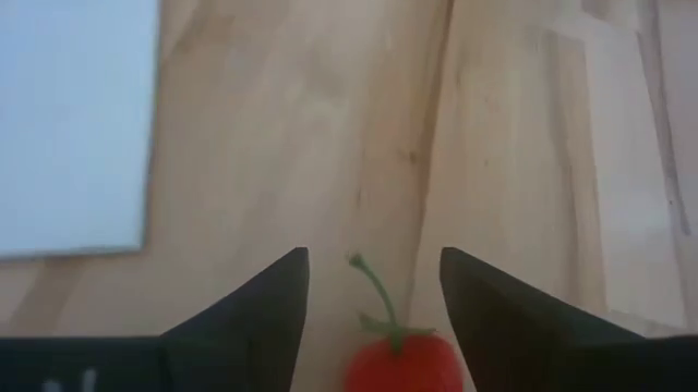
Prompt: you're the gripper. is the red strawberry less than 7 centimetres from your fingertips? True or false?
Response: True.

